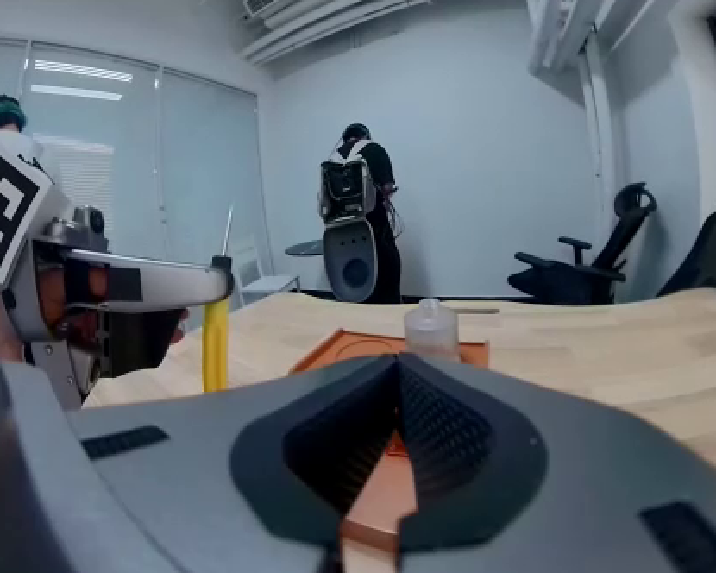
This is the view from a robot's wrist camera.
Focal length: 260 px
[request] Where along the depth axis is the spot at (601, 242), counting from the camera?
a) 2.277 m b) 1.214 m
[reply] b
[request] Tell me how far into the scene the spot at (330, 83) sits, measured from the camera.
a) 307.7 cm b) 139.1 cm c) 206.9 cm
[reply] c
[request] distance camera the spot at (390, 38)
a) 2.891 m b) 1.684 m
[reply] b
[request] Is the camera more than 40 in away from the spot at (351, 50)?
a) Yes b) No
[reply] a
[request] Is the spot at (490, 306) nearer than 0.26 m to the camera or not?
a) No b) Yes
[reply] a
